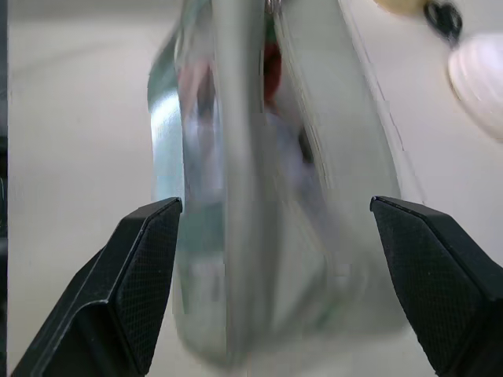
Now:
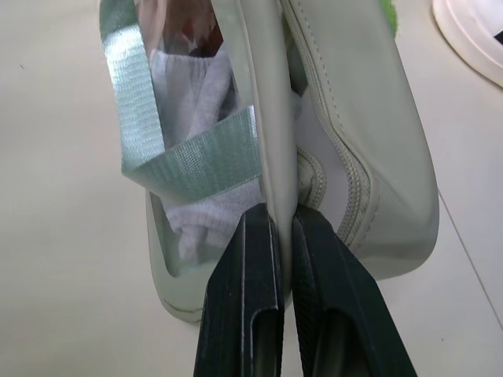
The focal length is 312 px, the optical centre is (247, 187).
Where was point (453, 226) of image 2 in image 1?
hidden
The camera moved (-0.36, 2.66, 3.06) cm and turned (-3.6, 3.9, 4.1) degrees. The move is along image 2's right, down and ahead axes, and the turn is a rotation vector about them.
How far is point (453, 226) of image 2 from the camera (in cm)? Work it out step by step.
In image 1: hidden, so can't triangulate
Depth ≈ 29.9 cm
